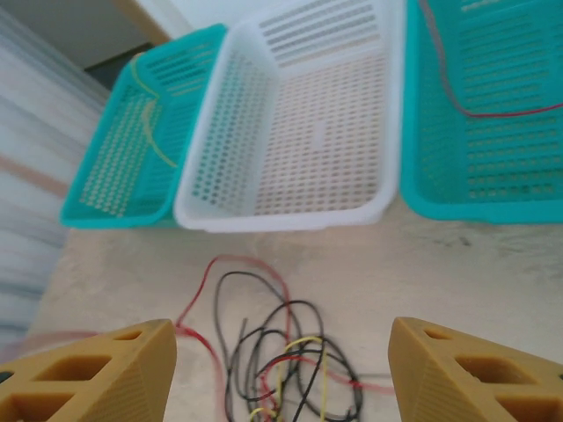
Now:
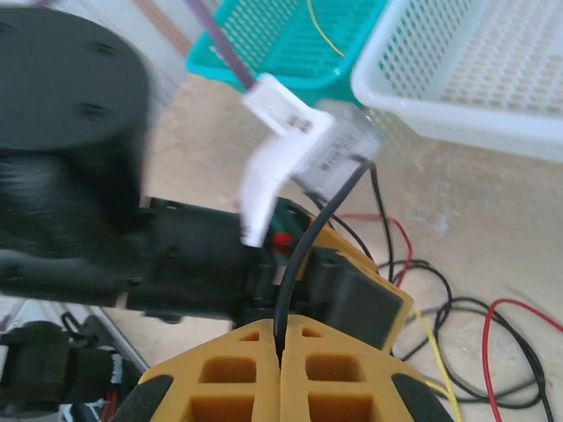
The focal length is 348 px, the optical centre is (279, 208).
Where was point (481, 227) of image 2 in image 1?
[301, 287]
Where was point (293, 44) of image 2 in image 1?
[153, 174]
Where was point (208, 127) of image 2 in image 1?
[98, 260]
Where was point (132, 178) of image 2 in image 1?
moved
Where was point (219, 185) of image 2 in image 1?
[116, 310]
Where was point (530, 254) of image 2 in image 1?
[333, 297]
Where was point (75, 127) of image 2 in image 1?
out of view
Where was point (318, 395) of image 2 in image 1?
on the gripper
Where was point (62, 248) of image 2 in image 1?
moved
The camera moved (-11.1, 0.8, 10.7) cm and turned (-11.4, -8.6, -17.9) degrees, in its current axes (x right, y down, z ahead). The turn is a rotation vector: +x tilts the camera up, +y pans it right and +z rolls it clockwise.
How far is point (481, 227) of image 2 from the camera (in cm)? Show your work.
Match in image 1: (301, 287)
Lens distortion: small
Without the rotation = (301, 287) rotated by (11.4, 8.6, 17.9) degrees = (338, 229)
Shift in x = 338 − 481 = -143 px
Pixels from centre = 338 − 279 = 59 px
Depth = (focal length × move right − pixels from centre × move ahead) ÷ shift = (348 × (-11.1) − 59 × 10.7) ÷ (-143) = (-3862.8 − 631.3) ÷ (-143) = -4494.1 ÷ (-143) = 31.4 cm
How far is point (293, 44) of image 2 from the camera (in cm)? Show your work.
Match in image 1: (153, 174)
Lens distortion: small
Without the rotation = (153, 174) rotated by (11.4, 8.6, 17.9) degrees = (231, 75)
Shift in x = 231 − 293 = -62 px
Pixels from centre = 231 − 279 = -48 px
Depth = (focal length × move right − pixels from centre × move ahead) ÷ shift = (348 × (-11.1) − (-48) × 10.7) ÷ (-62) = (-3862.8 − (-513.6)) ÷ (-62) = -3349.2 ÷ (-62) = 54.0 cm
